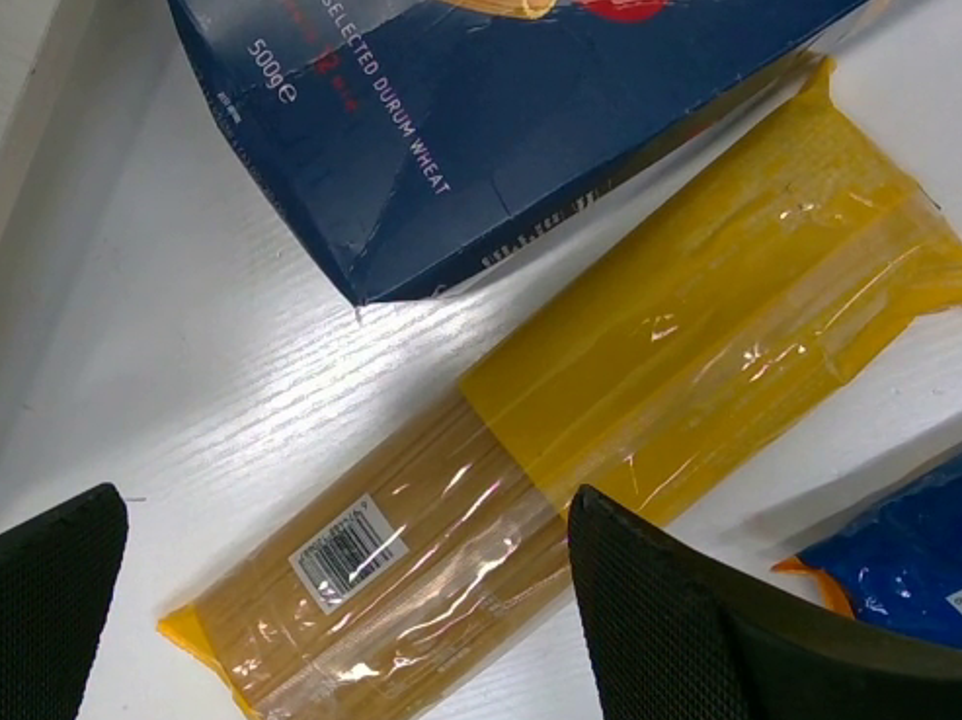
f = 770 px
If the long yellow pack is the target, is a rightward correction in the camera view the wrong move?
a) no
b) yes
a
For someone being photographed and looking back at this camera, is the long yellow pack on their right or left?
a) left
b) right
a
